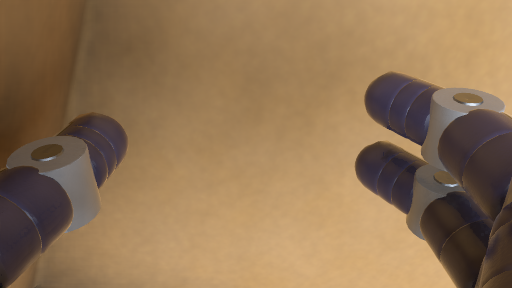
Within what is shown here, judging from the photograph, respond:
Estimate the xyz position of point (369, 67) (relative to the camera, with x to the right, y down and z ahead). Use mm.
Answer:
(47, -32, 175)

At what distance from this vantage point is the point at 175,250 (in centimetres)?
22.5

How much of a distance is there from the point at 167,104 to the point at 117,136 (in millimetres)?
62

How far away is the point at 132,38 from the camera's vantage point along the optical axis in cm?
16.7

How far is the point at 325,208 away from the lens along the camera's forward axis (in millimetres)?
212

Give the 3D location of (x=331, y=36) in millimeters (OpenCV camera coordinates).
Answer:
(30, -43, 168)

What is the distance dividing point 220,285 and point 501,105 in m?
0.18

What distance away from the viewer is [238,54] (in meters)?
0.17

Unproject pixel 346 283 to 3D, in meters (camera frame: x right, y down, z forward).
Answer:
(0.052, 0.080, 0.241)

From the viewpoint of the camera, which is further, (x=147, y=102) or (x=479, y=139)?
(x=147, y=102)

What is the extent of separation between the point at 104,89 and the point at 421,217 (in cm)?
13.4

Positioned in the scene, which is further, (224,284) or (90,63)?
(224,284)

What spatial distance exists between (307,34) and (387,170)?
0.07m

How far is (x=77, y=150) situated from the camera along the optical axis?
0.10 meters

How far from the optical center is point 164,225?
0.707 ft

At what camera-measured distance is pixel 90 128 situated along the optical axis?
117 millimetres

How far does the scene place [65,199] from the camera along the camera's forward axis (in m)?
0.10

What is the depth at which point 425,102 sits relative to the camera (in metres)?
0.10

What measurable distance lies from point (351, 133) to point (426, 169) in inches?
2.98

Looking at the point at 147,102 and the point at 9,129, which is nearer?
the point at 9,129

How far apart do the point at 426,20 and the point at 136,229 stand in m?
0.17

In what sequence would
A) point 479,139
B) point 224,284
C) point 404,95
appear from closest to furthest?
point 479,139, point 404,95, point 224,284

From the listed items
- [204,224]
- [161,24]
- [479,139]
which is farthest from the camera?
[204,224]
